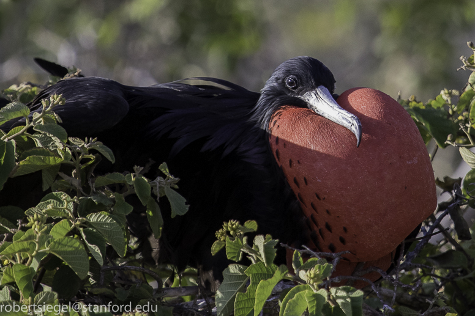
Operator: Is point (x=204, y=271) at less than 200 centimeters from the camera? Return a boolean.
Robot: true
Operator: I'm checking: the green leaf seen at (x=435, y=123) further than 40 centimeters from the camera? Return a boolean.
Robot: true
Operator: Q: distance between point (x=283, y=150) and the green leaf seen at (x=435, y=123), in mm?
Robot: 168 millimeters
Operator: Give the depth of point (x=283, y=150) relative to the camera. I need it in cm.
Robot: 85.2 centimeters
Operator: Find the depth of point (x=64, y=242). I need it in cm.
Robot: 66.9 centimeters
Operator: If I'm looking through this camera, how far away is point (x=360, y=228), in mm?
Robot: 822 millimeters
